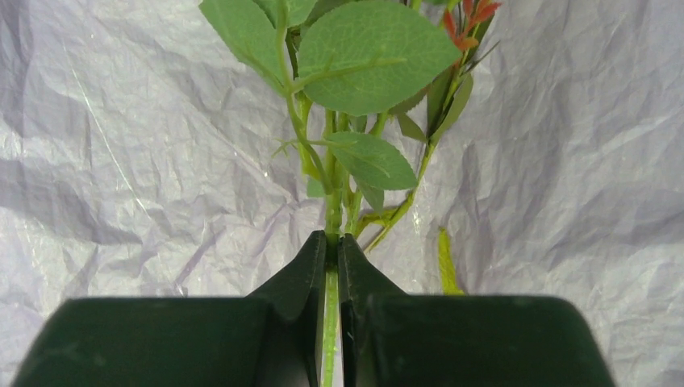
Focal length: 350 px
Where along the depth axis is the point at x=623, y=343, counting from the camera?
About 15.9 cm.
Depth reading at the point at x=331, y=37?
About 9.1 cm.
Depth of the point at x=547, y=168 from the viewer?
About 16.4 cm.
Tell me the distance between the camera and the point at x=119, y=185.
About 17.9 cm.
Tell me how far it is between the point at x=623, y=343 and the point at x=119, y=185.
About 25.6 cm.
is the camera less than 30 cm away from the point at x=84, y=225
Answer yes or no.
Yes.
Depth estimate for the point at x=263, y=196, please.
About 19.5 cm.
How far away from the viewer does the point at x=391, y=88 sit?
About 9.6 cm.
